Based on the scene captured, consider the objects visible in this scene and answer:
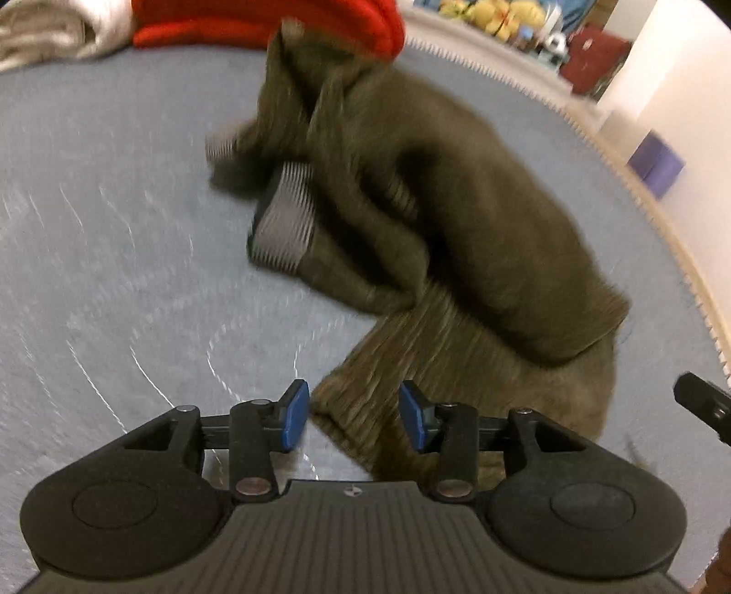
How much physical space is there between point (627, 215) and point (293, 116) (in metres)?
0.781

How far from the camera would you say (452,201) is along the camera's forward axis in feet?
0.741

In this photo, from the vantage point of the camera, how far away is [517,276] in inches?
9.49

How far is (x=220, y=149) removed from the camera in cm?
26.2

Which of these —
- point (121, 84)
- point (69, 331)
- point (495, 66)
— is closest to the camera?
point (69, 331)

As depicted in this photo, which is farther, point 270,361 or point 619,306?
point 619,306

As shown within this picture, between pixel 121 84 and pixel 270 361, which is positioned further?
pixel 121 84

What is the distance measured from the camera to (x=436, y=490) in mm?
62

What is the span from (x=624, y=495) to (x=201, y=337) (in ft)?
0.747

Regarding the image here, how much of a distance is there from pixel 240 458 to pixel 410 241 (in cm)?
20.6

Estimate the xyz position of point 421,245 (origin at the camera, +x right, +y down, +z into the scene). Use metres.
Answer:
(0.050, -0.047, 0.253)

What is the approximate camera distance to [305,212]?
0.833ft

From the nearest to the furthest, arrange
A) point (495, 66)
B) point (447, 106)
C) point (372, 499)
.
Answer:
point (372, 499) < point (447, 106) < point (495, 66)

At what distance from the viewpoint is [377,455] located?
0.631ft

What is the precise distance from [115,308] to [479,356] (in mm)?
272

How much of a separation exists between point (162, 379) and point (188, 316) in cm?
4.9

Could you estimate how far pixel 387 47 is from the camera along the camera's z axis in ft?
1.936

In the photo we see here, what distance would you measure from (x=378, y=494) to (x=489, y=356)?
8.56 inches

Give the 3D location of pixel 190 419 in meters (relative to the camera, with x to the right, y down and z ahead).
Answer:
(-0.047, 0.032, 0.089)

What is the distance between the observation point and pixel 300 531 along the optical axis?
0.051 metres

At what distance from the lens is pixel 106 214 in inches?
9.72

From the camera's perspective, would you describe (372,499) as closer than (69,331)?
Yes

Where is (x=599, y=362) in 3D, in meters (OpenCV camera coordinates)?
(0.247, 0.055, 0.285)
